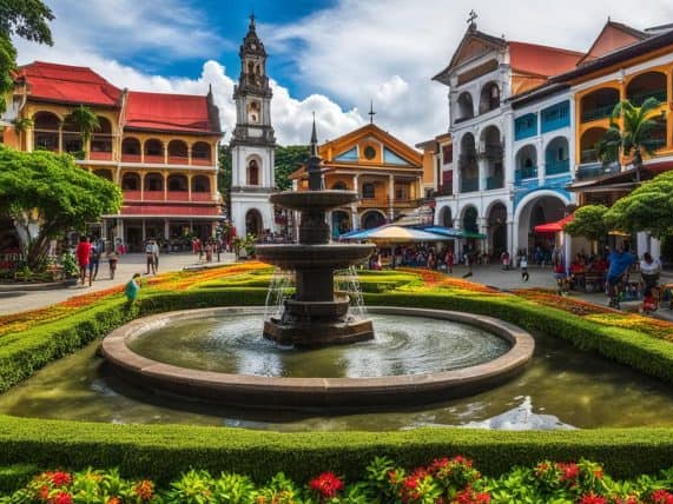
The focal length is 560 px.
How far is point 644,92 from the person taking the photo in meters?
25.4

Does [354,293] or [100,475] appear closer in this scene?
[100,475]

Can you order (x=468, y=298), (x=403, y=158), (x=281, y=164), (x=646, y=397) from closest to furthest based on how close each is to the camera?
1. (x=646, y=397)
2. (x=468, y=298)
3. (x=403, y=158)
4. (x=281, y=164)

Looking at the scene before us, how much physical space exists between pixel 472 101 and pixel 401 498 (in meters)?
35.8

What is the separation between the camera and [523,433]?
460 centimetres

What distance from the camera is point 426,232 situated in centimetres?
2814

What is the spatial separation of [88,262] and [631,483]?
20.0 metres

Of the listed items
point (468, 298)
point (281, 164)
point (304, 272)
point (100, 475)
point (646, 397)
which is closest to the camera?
point (100, 475)

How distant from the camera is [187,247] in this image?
1707 inches

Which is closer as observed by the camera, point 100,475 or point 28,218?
point 100,475

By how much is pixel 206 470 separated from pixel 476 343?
6.49m

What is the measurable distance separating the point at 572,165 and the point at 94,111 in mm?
34601

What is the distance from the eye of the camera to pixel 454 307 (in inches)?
515

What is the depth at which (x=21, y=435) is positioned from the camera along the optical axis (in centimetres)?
455

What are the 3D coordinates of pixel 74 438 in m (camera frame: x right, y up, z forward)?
(-2.10, -1.50, 4.50)

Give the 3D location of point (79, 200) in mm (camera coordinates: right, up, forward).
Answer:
(-8925, 1781, 19472)

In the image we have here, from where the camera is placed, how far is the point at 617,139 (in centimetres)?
2158

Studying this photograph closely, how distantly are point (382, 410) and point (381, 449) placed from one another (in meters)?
2.07

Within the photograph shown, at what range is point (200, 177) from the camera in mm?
48900

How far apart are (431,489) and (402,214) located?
4913 centimetres

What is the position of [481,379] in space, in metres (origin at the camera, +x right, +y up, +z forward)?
(1.81, -1.60, 7.01)

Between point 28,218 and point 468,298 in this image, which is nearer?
point 468,298

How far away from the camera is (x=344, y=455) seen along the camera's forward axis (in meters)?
4.35
